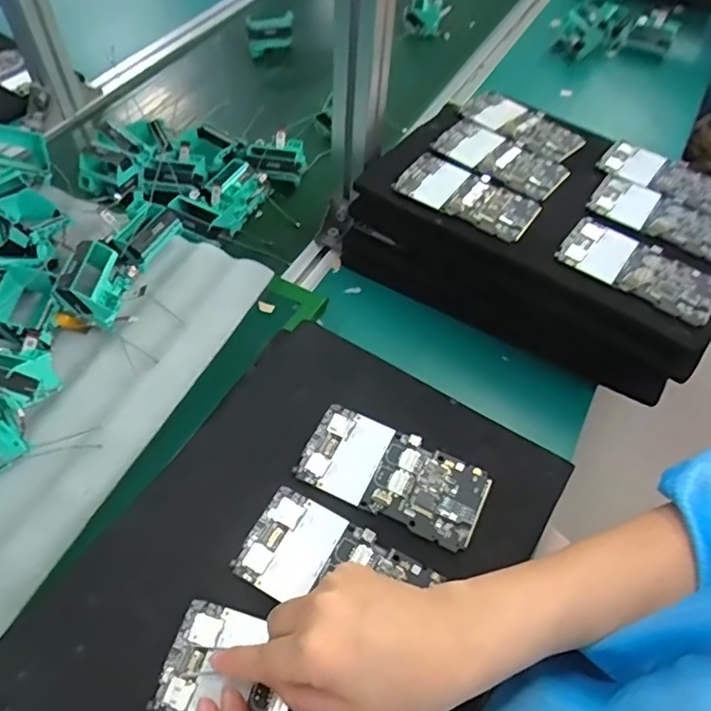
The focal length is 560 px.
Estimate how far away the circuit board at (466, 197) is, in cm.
54.3
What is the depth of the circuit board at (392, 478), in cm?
40.9
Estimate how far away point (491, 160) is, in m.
0.571
